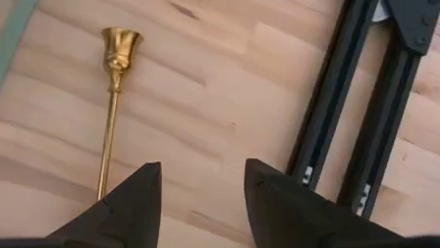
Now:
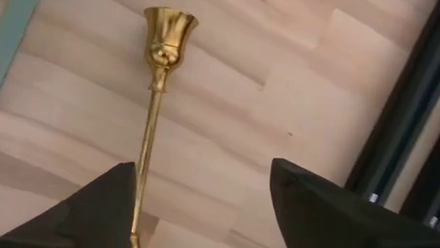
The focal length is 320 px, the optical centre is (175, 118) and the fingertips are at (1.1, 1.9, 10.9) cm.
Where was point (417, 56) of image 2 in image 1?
[330, 54]
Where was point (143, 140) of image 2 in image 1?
[106, 133]
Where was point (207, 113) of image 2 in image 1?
[159, 110]
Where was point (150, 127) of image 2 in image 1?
[111, 122]
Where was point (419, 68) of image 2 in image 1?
[332, 62]
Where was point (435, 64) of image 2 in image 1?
[343, 57]
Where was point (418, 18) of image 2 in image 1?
[329, 23]
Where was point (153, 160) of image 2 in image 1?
[114, 149]
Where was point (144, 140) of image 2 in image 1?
[107, 133]
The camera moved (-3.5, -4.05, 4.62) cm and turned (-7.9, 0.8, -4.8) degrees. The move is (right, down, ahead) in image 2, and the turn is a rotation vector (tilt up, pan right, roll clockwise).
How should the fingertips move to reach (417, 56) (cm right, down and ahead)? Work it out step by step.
Match in image 1: (330, 54)
Lens distortion: small
Without the rotation = (330, 54) rotated by (7.9, -0.8, 4.8) degrees = (337, 21)
Shift in x = 337 - 417 = -80 px
Pixels from centre = 337 - 175 = 162 px
Depth = (focal length * move right - pixels from centre * move ahead) / shift = (320 * (-3.5) - 162 * 4.62) / (-80) = (-1120 - 748.44) / (-80) = -1868.44 / (-80) = 23.4 cm
Right of the camera ~ 18.0 cm
Down from the camera ~ -4.6 cm
From the fingertips = (right, down, depth) - fingertips = (18.0, -4.6, 23.4) - (1.1, 1.9, 10.9) = (16.9, -6.5, 12.5) cm
Would the fingertips close on that exact spot? no
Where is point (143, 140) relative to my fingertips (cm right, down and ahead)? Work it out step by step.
Match in image 1: (106, 133)
Lens distortion: small
Without the rotation = (106, 133) rotated by (7.9, -0.8, 4.8) degrees = (102, 83)
Shift in y = 83 - 140 = -57 px
Pixels from centre = 83 - 118 = -35 px
Depth = (focal length * move down - pixels from centre * move ahead) / shift = (320 * (-4.05) - (-35) * 4.62) / (-57) = (-1296 - (-161.7)) / (-57) = -1134.3 / (-57) = 19.9 cm
Right of the camera = (x - centre x) * depth / focal length = (143 - 175) * 19.9 / 320 = -2.0 cm
Down from the camera = (y - centre y) * depth / focal length = (140 - 118) * 19.9 / 320 = 1.4 cm
From the fingertips = (right, down, depth) - fingertips = (-2.0, 1.4, 19.9) - (1.1, 1.9, 10.9) = (-3.1, -0.5, 9.0) cm
Would the fingertips close on that exact spot? no
